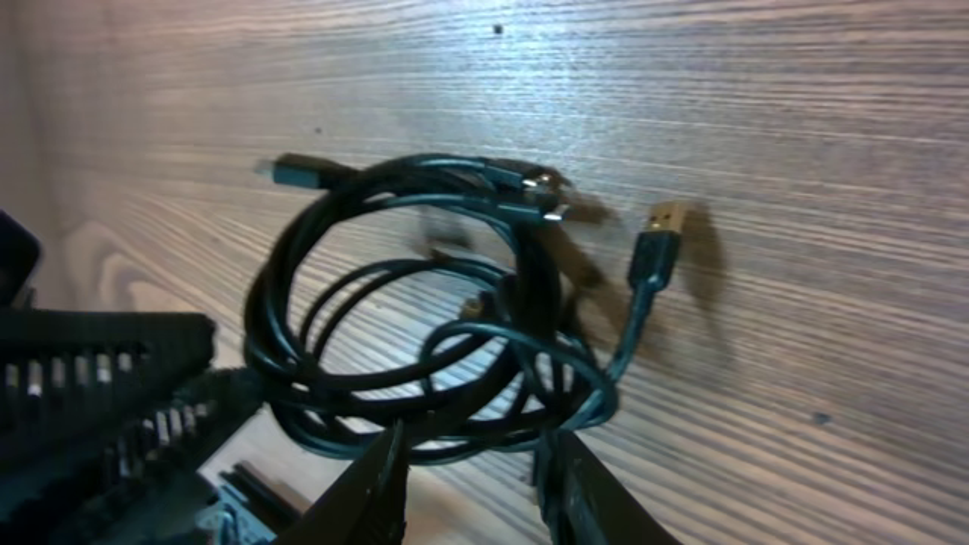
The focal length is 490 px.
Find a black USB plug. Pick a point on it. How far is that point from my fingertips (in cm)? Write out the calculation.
Where the fingertips would meet: at (478, 451), depth ≈ 9.5 cm
Black USB plug: at (657, 241), depth ≈ 16.3 cm
Forward = object depth - fingertip depth = 16.3 - 9.5 = 6.8 cm
Right of the fingertips ≈ 5.9 cm
Down from the fingertips ≈ -4.5 cm
Distance = sqrt(forward^2 + right^2 + down^2) = sqrt(6.8^2 + 5.9^2 + (-4.5)^2) = 10.1 cm
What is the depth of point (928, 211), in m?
0.137
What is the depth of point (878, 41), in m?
0.135
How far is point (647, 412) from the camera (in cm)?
20.0
